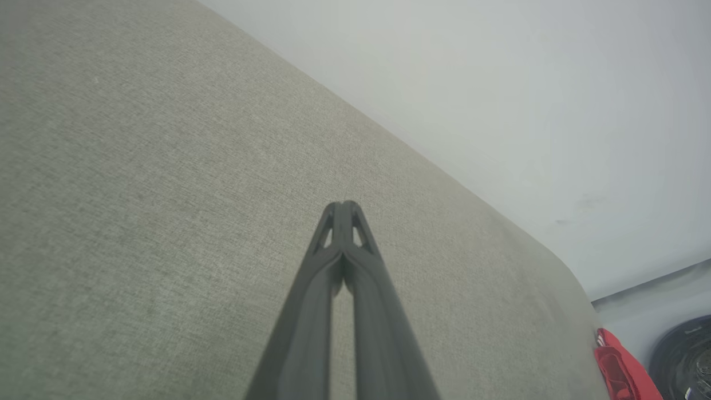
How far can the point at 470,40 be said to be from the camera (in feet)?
1.75

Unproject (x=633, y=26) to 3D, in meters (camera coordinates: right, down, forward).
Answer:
(0.521, -0.324, 0.486)

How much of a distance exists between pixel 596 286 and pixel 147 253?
1379mm

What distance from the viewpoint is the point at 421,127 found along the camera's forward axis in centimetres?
66.7

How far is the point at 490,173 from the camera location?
2.416ft

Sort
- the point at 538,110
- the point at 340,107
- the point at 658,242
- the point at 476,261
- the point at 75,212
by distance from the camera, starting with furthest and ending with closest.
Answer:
1. the point at 658,242
2. the point at 538,110
3. the point at 340,107
4. the point at 476,261
5. the point at 75,212

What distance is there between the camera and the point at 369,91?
621mm

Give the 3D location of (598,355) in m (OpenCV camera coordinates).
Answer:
(0.389, 0.250, 0.441)

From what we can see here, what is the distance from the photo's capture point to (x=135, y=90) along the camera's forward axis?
0.22m

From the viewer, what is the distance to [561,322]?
0.42 m

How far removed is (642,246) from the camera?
0.87 meters

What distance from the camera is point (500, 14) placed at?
0.50 meters

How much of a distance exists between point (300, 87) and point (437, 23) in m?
0.32

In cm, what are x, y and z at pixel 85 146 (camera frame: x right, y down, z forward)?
(-17.4, -3.4, 17.5)

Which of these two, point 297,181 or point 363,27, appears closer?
point 297,181

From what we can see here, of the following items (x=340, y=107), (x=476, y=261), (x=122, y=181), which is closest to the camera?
(x=122, y=181)

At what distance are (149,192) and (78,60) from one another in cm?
13.4

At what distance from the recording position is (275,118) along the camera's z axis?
30.2cm

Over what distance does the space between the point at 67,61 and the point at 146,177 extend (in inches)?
4.81

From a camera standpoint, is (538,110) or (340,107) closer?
(340,107)

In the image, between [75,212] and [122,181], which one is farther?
[122,181]

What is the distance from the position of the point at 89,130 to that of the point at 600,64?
791 millimetres

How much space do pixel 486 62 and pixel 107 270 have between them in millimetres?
653
